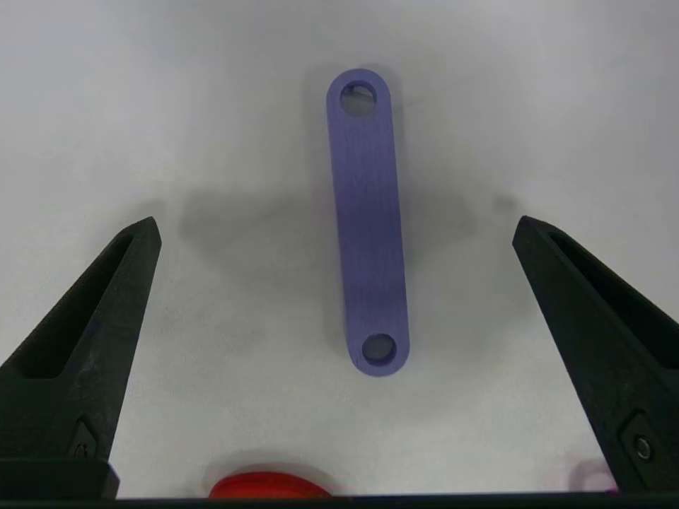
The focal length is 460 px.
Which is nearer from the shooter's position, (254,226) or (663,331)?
(663,331)

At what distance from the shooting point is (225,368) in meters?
0.139

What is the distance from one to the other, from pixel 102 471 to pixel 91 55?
12.0 cm

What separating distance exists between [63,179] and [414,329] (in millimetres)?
116

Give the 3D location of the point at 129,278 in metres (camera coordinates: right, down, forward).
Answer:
(-0.045, 0.005, 0.095)

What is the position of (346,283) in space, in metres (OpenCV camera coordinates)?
(0.002, 0.008, 0.133)

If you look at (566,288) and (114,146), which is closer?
(566,288)

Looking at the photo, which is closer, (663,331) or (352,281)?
(663,331)

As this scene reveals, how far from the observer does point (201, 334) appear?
138mm

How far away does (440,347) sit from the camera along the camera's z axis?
144mm

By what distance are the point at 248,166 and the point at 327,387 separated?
7.2cm

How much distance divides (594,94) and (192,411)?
15.6 cm

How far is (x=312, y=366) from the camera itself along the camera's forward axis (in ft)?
0.463

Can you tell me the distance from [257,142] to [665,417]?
0.112 metres

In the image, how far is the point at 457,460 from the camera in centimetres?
14.8

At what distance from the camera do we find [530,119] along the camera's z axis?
0.457 feet

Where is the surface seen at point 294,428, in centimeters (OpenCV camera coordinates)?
(-1.4, 5.5, 14.3)

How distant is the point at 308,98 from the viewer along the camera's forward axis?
0.134 m

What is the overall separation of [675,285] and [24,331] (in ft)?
0.662

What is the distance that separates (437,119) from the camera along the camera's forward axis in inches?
5.40

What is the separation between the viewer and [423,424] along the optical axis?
0.479 feet
